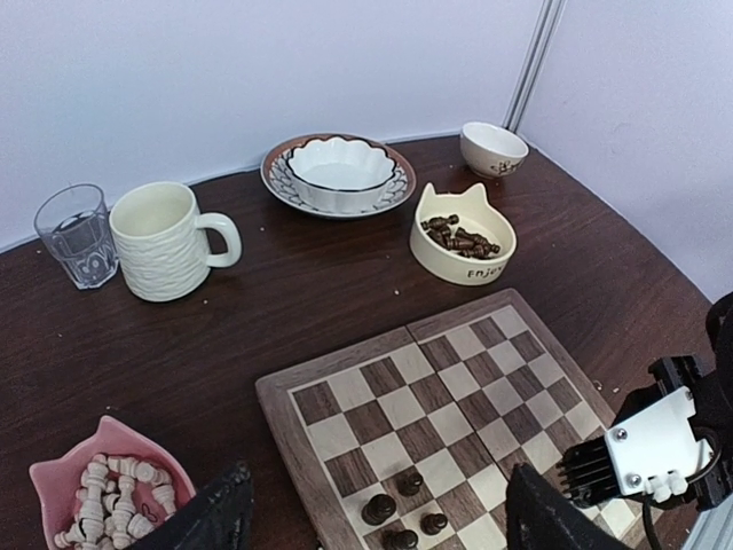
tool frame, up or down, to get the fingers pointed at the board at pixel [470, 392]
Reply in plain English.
To aim directly at the board at pixel [470, 392], the end effector must shift, in its own frame, down.
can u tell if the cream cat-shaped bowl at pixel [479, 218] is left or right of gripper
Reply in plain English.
For the cream cat-shaped bowl at pixel [479, 218], it's right.
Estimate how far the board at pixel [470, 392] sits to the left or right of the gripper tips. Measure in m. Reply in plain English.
Should be 0.076 meters to the right.
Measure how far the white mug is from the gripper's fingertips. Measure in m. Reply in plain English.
Roughly 0.317 meters.
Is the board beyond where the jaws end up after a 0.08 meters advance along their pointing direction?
Yes.
